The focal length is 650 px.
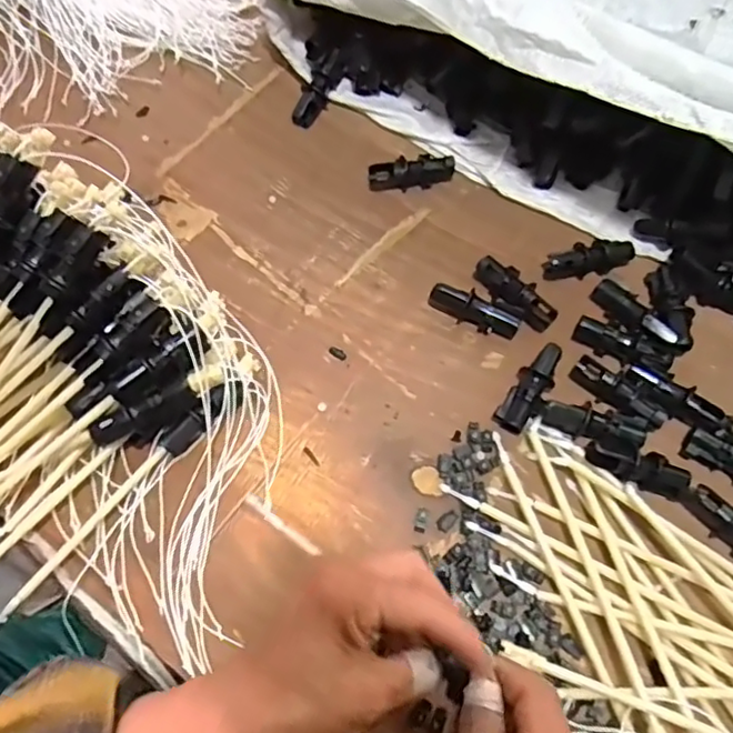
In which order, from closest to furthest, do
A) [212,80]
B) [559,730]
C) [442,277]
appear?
[559,730]
[442,277]
[212,80]

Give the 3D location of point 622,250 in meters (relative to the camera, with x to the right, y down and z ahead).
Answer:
(0.193, -0.087, 0.491)

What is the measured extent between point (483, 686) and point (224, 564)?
0.582ft

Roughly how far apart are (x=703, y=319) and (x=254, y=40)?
1.433ft

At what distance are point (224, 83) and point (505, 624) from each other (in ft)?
1.561

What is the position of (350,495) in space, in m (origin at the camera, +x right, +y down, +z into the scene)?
(-0.011, 0.085, 0.429)

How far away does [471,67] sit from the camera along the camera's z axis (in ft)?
1.671

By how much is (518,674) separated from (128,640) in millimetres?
226

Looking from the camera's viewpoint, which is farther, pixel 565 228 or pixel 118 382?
pixel 565 228

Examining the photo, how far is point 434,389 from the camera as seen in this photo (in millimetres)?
458

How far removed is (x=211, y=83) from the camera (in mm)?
562

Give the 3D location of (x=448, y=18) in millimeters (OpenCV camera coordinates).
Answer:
(54, -232, 435)

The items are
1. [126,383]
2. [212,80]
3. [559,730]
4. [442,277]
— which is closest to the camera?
[559,730]

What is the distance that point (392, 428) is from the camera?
448 mm

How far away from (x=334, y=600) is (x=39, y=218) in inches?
11.49

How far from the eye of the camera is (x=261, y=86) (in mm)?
565

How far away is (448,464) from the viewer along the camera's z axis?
0.436 meters

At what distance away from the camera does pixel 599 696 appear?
1.206 ft

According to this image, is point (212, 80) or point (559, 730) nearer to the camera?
point (559, 730)

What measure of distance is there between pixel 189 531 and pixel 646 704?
0.283m

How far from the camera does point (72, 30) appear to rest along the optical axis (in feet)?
1.860

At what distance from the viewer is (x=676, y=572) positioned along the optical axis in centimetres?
40.4

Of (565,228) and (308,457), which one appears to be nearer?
(308,457)
